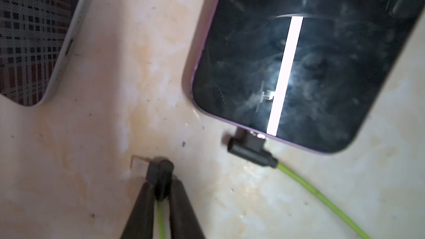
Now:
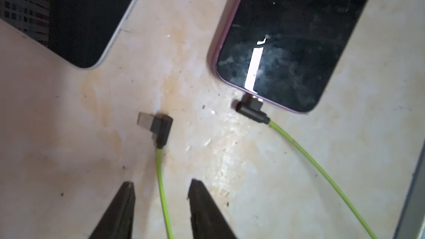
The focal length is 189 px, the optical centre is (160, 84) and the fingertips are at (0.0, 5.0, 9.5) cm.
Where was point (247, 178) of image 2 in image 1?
[251, 235]
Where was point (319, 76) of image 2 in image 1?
[355, 99]
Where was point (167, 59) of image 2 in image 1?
[131, 85]
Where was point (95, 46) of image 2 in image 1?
[41, 79]
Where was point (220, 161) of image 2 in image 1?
[211, 212]
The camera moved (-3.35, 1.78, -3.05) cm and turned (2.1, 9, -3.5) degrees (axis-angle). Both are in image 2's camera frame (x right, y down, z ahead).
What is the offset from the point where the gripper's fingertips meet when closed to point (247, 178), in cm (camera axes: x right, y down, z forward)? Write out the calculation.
Match in image 1: (251, 235)
Lens distortion: small
Without the rotation = (251, 235) rotated by (-2.1, -9, 3.5) degrees = (210, 242)
Parallax in y = 242 - 178 = 64 px
Pixels from centre = 242 - 84 = 158 px
Depth = (focal length · move down - pixels from centre · move ahead) / parallax = (189 · 1.78 - 158 · (-3.05)) / 64 = (336.42 - (-481.9)) / 64 = 818.32 / 64 = 12.8 cm
Right of the camera ≈ 5.9 cm
Down from the camera ≈ 5.9 cm
From the fingertips = (right, down, depth) - fingertips = (5.9, 5.9, 12.8) - (0.0, 5.0, 9.5) = (5.9, 0.9, 3.3) cm
Would the fingertips close on that exact spot? no
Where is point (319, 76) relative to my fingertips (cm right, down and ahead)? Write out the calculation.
Match in image 1: (355, 99)
Lens distortion: small
Without the rotation = (355, 99) rotated by (-2.1, -9, 3.5) degrees = (301, 113)
Parallax in y = 113 - 76 = 37 px
Pixels from centre = 113 - 84 = 29 px
Depth = (focal length · move down - pixels from centre · move ahead) / parallax = (189 · 1.78 - 29 · (-3.05)) / 37 = (336.42 - (-88.45)) / 37 = 424.87 / 37 = 11.5 cm
Right of the camera = (x - centre x) · depth / focal length = (319 - 160) · 11.5 / 189 = 9.7 cm
Down from the camera = (y - centre y) · depth / focal length = (76 - 84) · 11.5 / 189 = -0.5 cm
From the fingertips = (right, down, depth) - fingertips = (9.7, -0.5, 11.5) - (0.0, 5.0, 9.5) = (9.7, -5.5, 2.0) cm
Would the fingertips close on that exact spot? no
